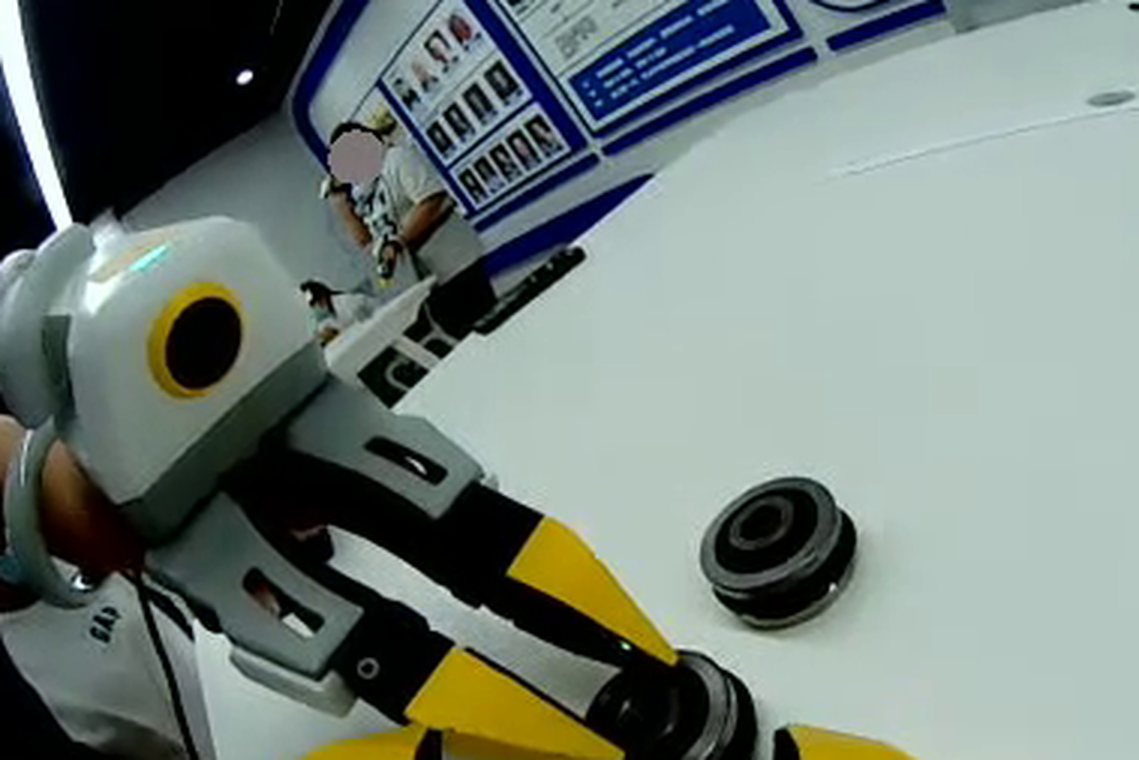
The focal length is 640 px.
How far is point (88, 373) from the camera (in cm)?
10.6
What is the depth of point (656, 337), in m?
0.382
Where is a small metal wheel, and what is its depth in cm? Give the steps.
Location: (779, 551)
Edge pixels: (716, 597), (843, 512)
Size in pixels = √((843 − 716)² + (597 − 512)²) = 153 px
Physical size ≈ 4.0 cm
Distance from the camera = focal length × physical size ÷ size in pixels = 640 × 4.0 ÷ 153 = 16.7 cm
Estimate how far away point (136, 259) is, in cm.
11.4
